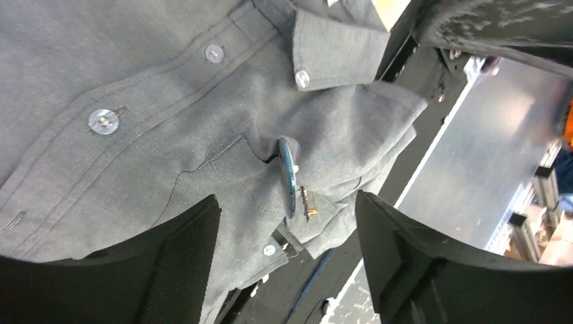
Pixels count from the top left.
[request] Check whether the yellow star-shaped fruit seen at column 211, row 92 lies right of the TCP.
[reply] Yellow star-shaped fruit not found.
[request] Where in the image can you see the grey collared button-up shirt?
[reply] column 169, row 101
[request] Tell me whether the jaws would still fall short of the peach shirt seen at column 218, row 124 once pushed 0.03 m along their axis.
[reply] Peach shirt not found.
